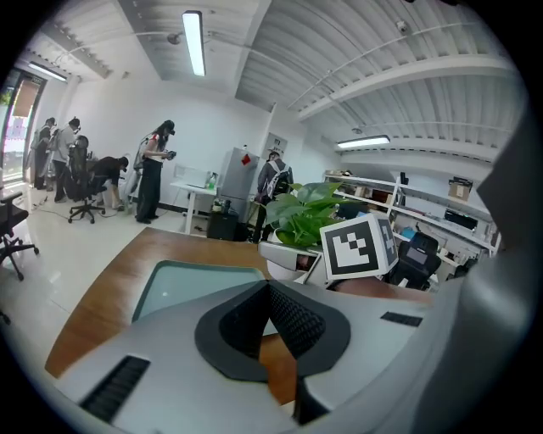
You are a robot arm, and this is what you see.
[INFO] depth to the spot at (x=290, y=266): 6.5 in
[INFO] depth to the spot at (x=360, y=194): 107.8 in
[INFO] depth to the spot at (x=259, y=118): 98.5 in
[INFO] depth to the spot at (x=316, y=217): 8.3 in
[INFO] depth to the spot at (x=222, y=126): 89.7 in
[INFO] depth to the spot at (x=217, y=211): 71.3 in
